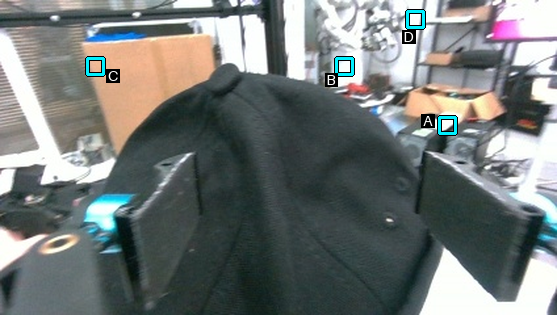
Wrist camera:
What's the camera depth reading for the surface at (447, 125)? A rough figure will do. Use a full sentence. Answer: From the viewpoint of this photo, the surface at (447, 125) is 1.5 meters away.
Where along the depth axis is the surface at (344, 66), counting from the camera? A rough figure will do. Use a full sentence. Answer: The estimated depth of the surface at (344, 66) from the camera is 2.9 meters.
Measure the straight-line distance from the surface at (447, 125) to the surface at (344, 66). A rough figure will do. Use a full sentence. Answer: The distance separating the surface at (447, 125) and the surface at (344, 66) is roughly 1.6 meters.
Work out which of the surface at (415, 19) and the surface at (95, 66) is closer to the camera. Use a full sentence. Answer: Between the surface at (95, 66) and the surface at (415, 19), the nearer to the camera turns out to be the surface at (95, 66).
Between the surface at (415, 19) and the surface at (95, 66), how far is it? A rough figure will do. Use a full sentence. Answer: In the real scene, the surface at (95, 66) and the surface at (415, 19) are separated by 2.9 meters, point to point.
